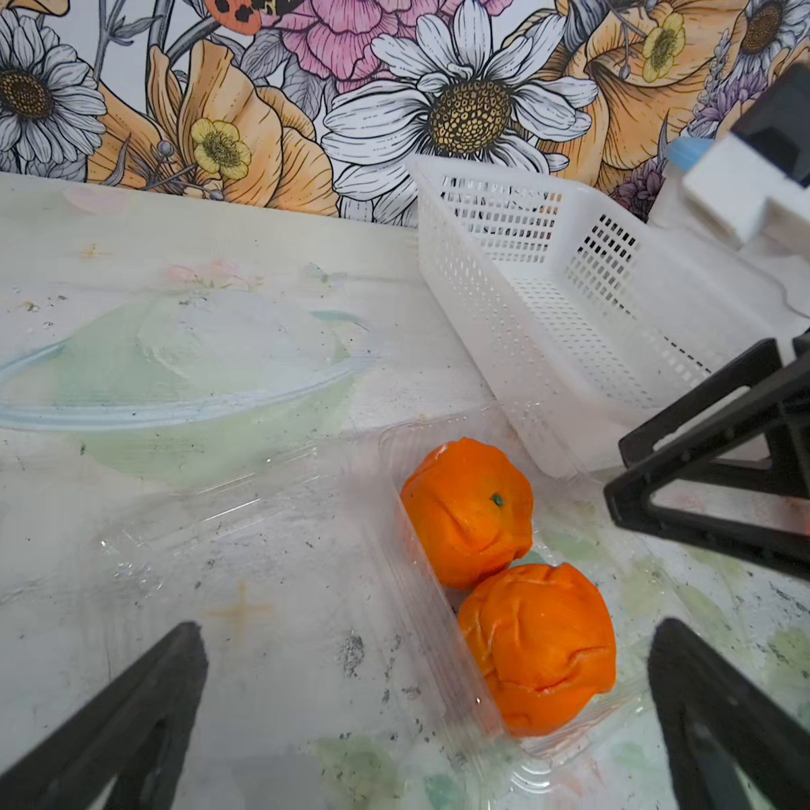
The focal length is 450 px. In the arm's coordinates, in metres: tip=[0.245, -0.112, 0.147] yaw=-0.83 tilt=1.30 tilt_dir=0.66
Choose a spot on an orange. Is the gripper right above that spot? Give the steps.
Orange: at (535, 617)
Spot straight below the gripper: (345, 779)
Gap right in the picture ≈ 0.069 m
Gap up in the picture ≈ 0.046 m
Picture right, in the arm's axes = (cos(yaw), sin(yaw)) = (cos(-0.83), sin(-0.83)) = (0.675, -0.738)
Picture up, in the arm's axes = (-sin(yaw), cos(yaw)) = (0.738, 0.675)
Move = gap right × picture right + gap up × picture up = 0.069 × (0.675, -0.738) + 0.046 × (0.738, 0.675) = (0.081, -0.020) m
New position = tip + move = (0.245, -0.112) + (0.081, -0.020) = (0.326, -0.132) m
Length of the move = √(0.081² + (-0.020)²) = 0.083 m
Lined up (within 0.02 m)? 0.083 ≥ 0.02, so no
